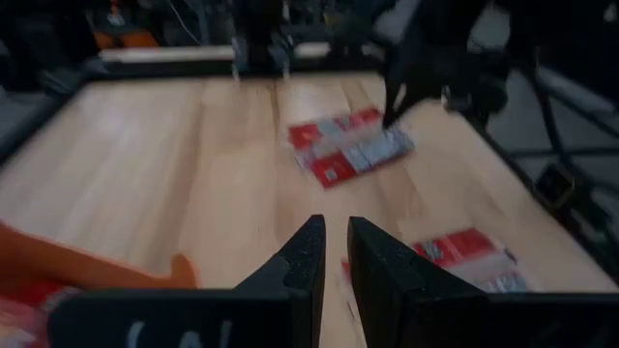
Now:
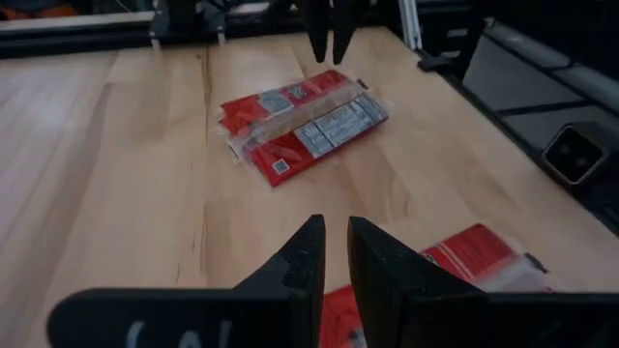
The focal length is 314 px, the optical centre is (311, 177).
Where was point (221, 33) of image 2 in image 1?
[286, 71]
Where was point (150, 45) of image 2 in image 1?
[231, 75]
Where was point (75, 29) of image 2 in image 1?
[177, 61]
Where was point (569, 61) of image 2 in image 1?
[613, 108]
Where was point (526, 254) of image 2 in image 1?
[505, 249]
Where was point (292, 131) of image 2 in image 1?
[341, 150]
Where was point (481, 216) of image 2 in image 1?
[475, 221]
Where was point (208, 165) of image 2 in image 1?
[278, 169]
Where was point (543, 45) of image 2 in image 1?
[585, 90]
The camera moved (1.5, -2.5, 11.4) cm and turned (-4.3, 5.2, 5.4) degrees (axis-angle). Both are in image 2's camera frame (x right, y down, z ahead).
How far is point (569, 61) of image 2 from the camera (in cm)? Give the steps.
In image 1: (613, 108)
Lens distortion: small
With the camera's turn undone = (613, 108) rotated by (4.3, -5.2, -5.4) degrees = (560, 64)
Shift in x = 560 - 569 = -9 px, too small to triangulate
Estimated depth ~ 242.9 cm
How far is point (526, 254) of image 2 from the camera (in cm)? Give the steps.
In image 1: (505, 249)
Lens distortion: small
With the camera's turn undone = (505, 249) rotated by (4.3, -5.2, -5.4) degrees = (470, 206)
Shift in x = 470 - 526 = -56 px
Pixels from centre = 470 - 311 = 159 px
Depth = (focal length * move right - pixels from centre * move ahead) / shift = (314 * 1.5 - 159 * 11.4) / (-56) = (471 - 1812.6) / (-56) = -1341.6 / (-56) = 24.0 cm
